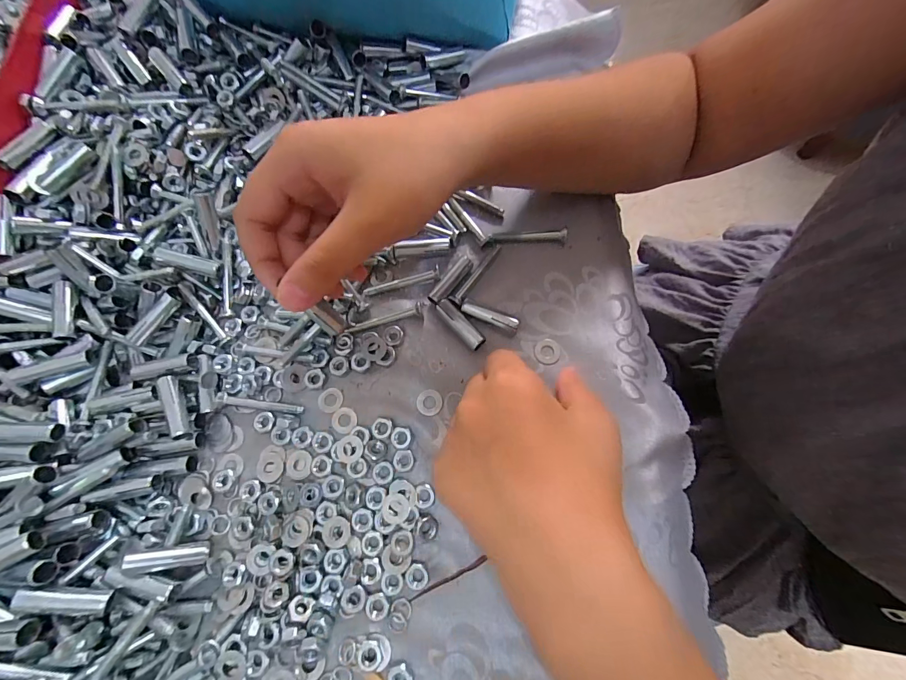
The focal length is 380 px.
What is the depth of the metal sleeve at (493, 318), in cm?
25.3
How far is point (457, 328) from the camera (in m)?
0.248
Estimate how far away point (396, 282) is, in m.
0.263
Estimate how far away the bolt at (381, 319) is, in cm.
25.9
